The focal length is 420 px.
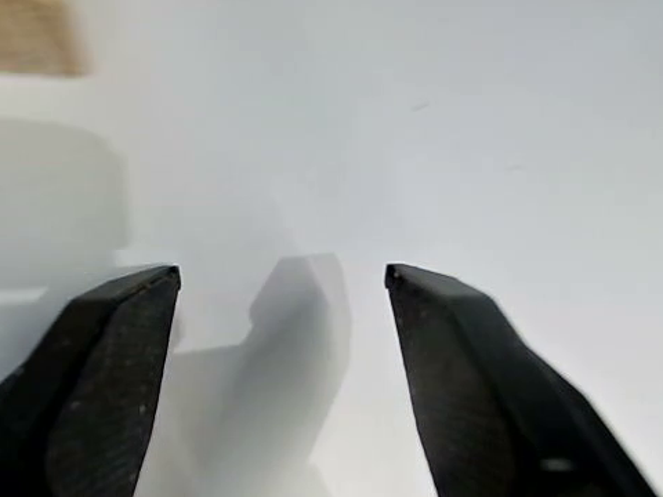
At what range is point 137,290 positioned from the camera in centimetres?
7.7

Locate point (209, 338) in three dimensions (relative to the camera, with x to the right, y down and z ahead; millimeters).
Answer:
(-31, 23, 104)

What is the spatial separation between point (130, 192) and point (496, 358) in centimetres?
9.4

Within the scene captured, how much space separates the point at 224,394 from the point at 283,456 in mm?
21

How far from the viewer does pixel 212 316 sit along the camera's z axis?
106mm

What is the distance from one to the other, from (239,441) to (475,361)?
6.3 centimetres

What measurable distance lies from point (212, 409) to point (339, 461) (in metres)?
0.035

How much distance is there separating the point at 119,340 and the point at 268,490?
0.055 metres

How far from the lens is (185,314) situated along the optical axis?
0.104 metres

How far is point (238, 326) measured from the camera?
0.107m

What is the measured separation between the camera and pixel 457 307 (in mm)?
73

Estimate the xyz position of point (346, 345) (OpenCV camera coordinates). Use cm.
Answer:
(0.4, 2.7, 11.7)

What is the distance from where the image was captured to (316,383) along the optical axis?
0.110 metres

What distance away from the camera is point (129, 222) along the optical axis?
10.5 centimetres

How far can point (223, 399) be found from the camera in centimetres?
10.0

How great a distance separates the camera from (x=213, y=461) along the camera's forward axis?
0.095m

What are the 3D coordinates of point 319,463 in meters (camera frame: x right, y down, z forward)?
(-0.003, 0.053, 0.104)
